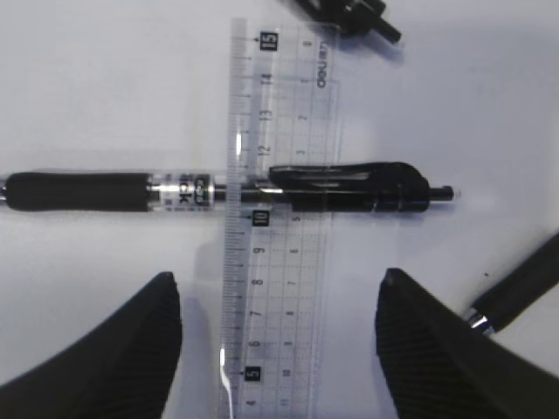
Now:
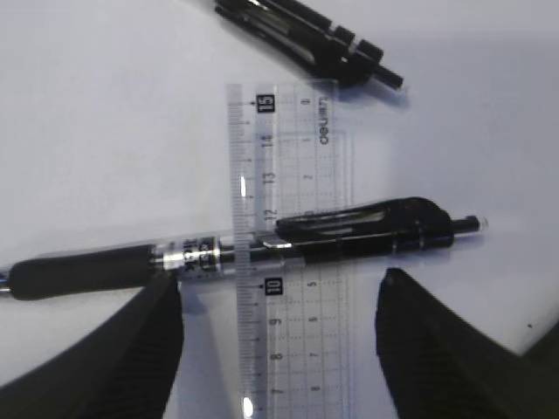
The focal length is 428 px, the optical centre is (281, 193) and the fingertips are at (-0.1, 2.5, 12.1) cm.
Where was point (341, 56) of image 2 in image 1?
[346, 4]
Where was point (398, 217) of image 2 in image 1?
[382, 179]
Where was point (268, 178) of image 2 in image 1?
[265, 115]
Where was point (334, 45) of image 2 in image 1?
out of view
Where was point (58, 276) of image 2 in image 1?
[55, 190]
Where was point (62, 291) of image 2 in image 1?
[58, 207]
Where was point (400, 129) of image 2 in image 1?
[392, 84]
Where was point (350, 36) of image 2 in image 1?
out of view
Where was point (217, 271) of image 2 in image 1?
[209, 206]
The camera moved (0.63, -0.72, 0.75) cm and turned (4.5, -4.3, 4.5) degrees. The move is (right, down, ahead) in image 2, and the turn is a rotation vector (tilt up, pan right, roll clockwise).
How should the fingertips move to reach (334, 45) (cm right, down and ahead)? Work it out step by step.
In image 1: out of view, so can't triangulate
Depth ≈ 12.2 cm
Right of the camera = (x − centre x) × depth / focal length = (334 − 281) × 12.2 / 428 = 1.5 cm
Down from the camera = (y − centre y) × depth / focal length = (45 − 193) × 12.2 / 428 = -4.2 cm
Offset = (right, down, depth) − fingertips = (1.5, -4.2, 12.2) − (-0.1, 2.5, 12.1) = (1.6, -6.7, 0.1) cm
Between the fingers? no
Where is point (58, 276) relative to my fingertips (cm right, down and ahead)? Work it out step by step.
In image 1: (55, 190)
Lens distortion: small
With the camera's turn undone = (55, 190) rotated by (-4.5, 4.3, -4.5) degrees = (95, 239)
Disparity in x = 95 − 58 = 37 px
Pixels from centre = 95 − 281 = -186 px
Depth = (focal length × move right − pixels from centre × move ahead) / disparity = (428 × 0.63 − (-186) × 0.75) / 37 = (269.64 − (-139.5)) / 37 = 409.14 / 37 = 11.1 cm
Right of the camera = (x − centre x) × depth / focal length = (58 − 281) × 11.1 / 428 = -5.8 cm
Down from the camera = (y − centre y) × depth / focal length = (276 − 193) × 11.1 / 428 = 2.2 cm
Offset = (right, down, depth) − fingertips = (-5.8, 2.2, 11.1) − (-0.1, 2.5, 12.1) = (-5.7, -0.3, -1.0) cm
Between the fingers? no
